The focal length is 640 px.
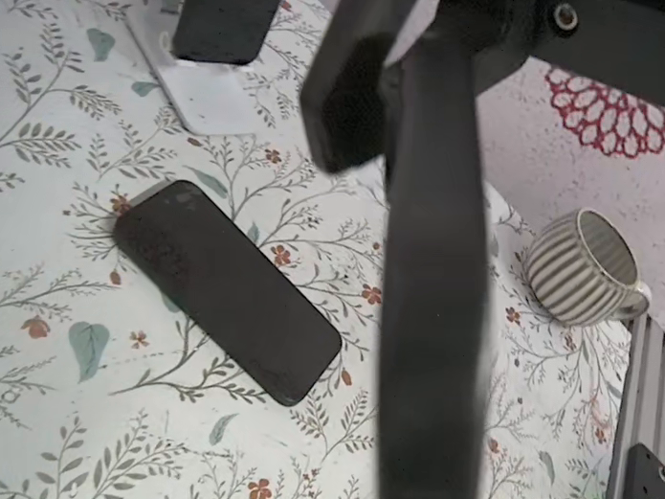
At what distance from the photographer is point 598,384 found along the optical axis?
0.59 meters

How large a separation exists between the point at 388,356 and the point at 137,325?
352 mm

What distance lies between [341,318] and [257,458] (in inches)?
4.92

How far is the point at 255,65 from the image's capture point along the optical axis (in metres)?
0.58

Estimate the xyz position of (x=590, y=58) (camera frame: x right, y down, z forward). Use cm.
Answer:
(5.8, -4.0, 14.2)

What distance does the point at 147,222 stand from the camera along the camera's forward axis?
1.331 feet

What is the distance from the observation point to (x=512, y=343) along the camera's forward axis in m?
0.55

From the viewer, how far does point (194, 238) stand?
0.42 m

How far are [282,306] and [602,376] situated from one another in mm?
354

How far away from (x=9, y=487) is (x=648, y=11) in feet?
0.99

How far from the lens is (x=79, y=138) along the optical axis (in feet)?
1.42

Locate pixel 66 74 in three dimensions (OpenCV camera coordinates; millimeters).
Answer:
(-167, -102, 458)

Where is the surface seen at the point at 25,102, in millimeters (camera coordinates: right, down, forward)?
(-179, -78, 426)

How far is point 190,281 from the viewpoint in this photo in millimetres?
397

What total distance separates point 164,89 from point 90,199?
0.394 feet

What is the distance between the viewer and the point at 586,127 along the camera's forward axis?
676mm

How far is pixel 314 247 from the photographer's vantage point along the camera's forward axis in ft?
1.60

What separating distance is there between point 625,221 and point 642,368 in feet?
0.51
